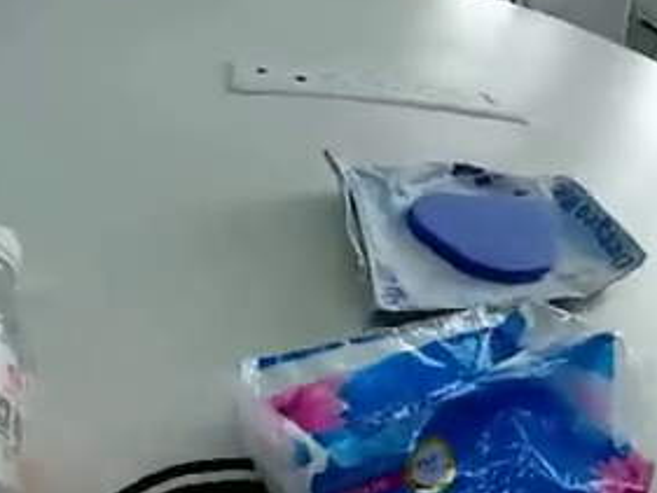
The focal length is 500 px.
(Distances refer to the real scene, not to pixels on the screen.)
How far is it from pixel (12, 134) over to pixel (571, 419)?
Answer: around 36.1 centimeters
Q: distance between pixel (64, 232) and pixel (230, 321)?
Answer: around 10.6 centimeters
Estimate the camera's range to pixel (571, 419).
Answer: around 13.9 centimeters
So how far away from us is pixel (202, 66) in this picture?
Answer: around 39.9 centimeters
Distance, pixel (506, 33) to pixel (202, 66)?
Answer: around 55.0 centimeters
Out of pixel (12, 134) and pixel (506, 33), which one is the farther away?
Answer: pixel (506, 33)
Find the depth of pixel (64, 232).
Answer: around 23.6 centimeters
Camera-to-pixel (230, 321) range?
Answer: around 21.9 centimeters
